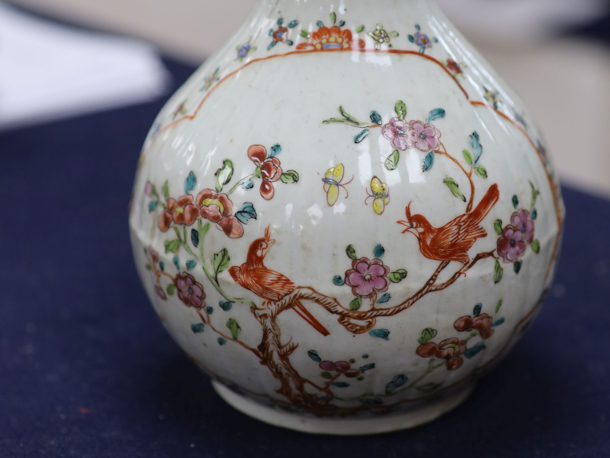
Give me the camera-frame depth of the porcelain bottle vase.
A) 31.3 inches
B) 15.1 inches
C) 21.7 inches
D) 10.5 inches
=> C
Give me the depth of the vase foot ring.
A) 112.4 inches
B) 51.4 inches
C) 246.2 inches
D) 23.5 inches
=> D
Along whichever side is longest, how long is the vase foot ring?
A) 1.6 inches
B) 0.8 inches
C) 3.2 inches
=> C
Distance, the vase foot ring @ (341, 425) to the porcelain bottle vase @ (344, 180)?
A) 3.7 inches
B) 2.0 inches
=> A
